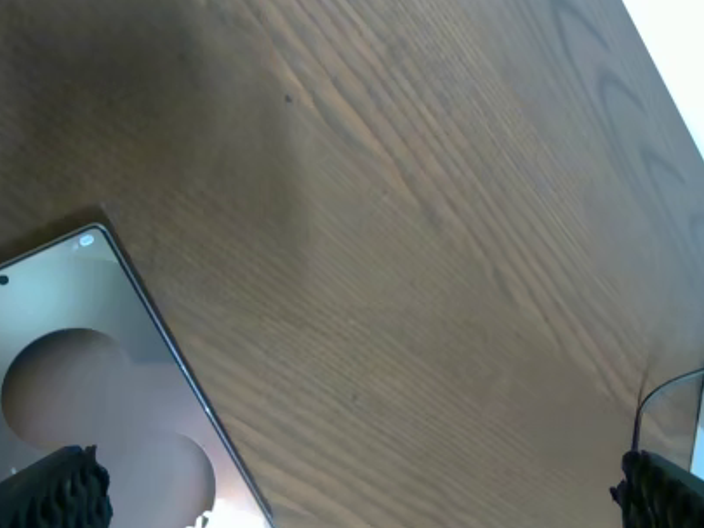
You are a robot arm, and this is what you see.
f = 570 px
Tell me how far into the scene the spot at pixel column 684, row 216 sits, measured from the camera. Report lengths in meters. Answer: 0.621 m.
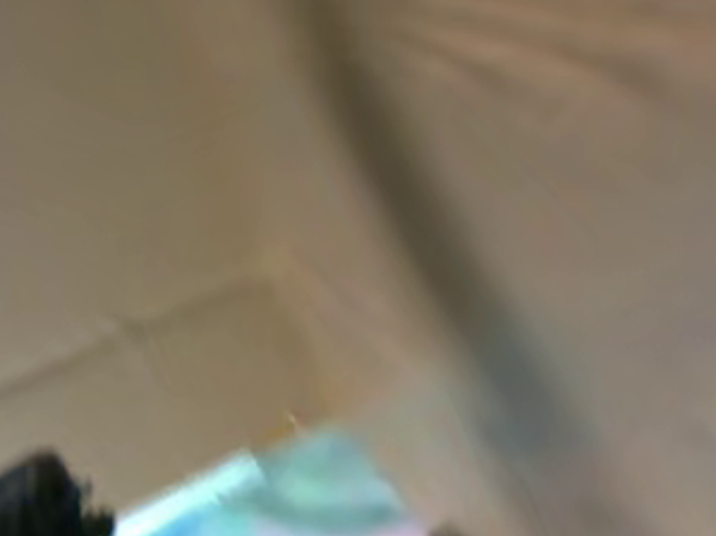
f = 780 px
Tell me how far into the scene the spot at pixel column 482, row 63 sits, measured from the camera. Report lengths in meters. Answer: 0.268 m.
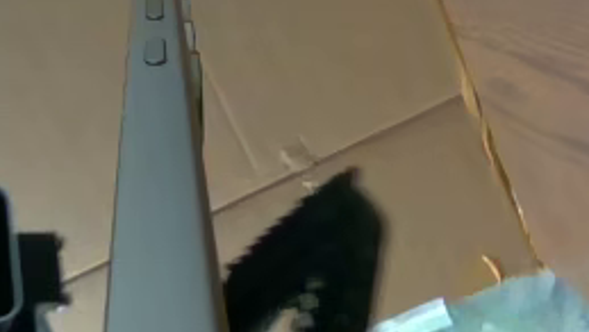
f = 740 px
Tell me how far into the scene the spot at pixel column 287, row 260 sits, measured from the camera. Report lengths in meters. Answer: 0.133 m.
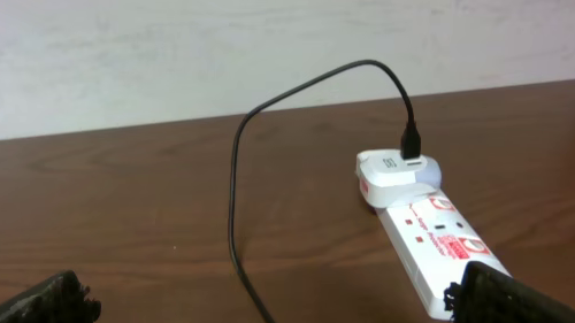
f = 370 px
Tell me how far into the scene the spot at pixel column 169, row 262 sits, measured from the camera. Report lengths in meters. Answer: 0.330 m.
